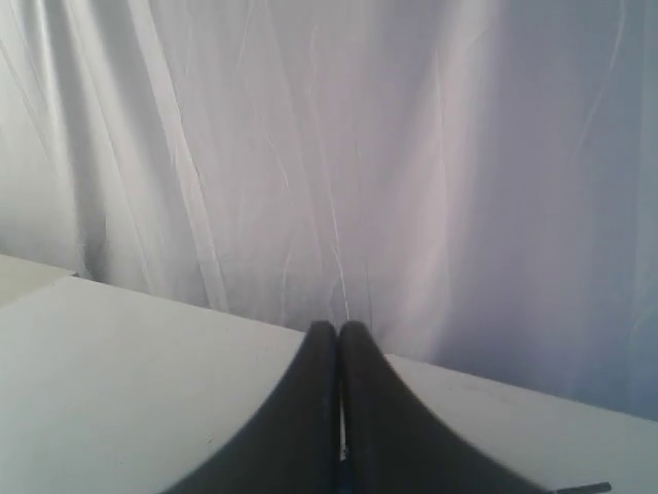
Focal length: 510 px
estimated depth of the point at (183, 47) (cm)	97
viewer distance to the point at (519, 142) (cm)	70
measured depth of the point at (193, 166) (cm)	107
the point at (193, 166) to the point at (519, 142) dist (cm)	66
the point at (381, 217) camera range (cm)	85
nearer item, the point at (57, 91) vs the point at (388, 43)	point at (388, 43)
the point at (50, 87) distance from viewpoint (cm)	126
